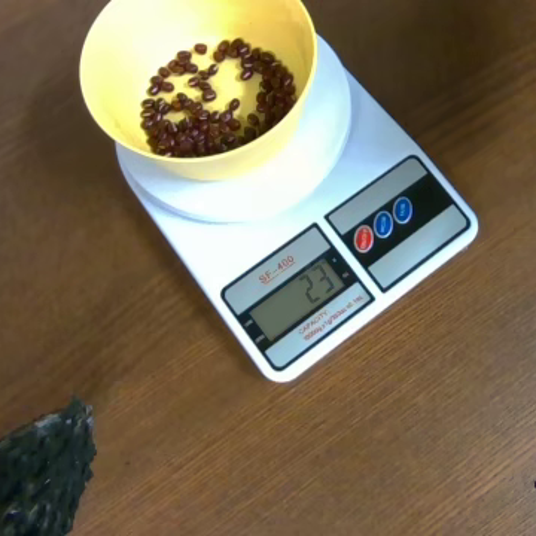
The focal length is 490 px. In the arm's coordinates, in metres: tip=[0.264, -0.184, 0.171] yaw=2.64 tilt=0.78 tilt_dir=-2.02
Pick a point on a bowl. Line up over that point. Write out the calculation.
Bowl: pixel (142, 29)
Where the gripper would land: (338, 434)
Offset right in the image ≈ -0.107 m
Offset up in the image ≈ 0.213 m
Image right, in the arm's axes = (cos(yaw), sin(yaw)) = (cos(2.64), sin(2.64)) = (-0.877, 0.481)
Image up, in the arm's axes = (-sin(yaw), cos(yaw)) = (-0.481, -0.877)
Move = offset right × image right + offset up × image up = -0.107 × (-0.877, 0.481) + 0.213 × (-0.481, -0.877) = (-0.009, -0.238) m
Target = tip + move = (0.264, -0.184) + (-0.009, -0.238) = (0.255, -0.422) m
Length of the move = √((-0.009)² + (-0.238)²) = 0.238 m
Lined up to begin with (within 0.02 m)? 0.238 ≥ 0.02, so no
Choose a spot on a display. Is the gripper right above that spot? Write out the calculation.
Display: pixel (314, 285)
Where the gripper would land: (338, 434)
Offset right in the image ≈ -0.013 m
Offset up in the image ≈ 0.080 m
Image right, in the arm's axes = (cos(yaw), sin(yaw)) = (cos(2.64), sin(2.64)) = (-0.877, 0.481)
Image up, in the arm's axes = (-sin(yaw), cos(yaw)) = (-0.481, -0.877)
Move = offset right × image right + offset up × image up = -0.013 × (-0.877, 0.481) + 0.080 × (-0.481, -0.877) = (-0.027, -0.076) m
Target = tip + move = (0.264, -0.184) + (-0.027, -0.076) = (0.237, -0.260) m
Length of the move = √((-0.027)² + (-0.076)²) = 0.081 m
Lined up (within 0.02 m)? 0.081 ≥ 0.02, so no
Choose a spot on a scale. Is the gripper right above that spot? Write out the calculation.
Scale: pixel (308, 238)
Where the gripper would land: (338, 434)
Offset right in the image ≈ -0.016 m
Offset up in the image ≈ 0.106 m
Image right, in the arm's axes = (cos(yaw), sin(yaw)) = (cos(2.64), sin(2.64)) = (-0.877, 0.481)
Image up, in the arm's axes = (-sin(yaw), cos(yaw)) = (-0.481, -0.877)
Move = offset right × image right + offset up × image up = -0.016 × (-0.877, 0.481) + 0.106 × (-0.481, -0.877) = (-0.037, -0.101) m
Target = tip + move = (0.264, -0.184) + (-0.037, -0.101) = (0.227, -0.285) m
Length of the move = √((-0.037)² + (-0.101)²) = 0.108 m
Lined up (within 0.02 m)? 0.108 ≥ 0.02, so no
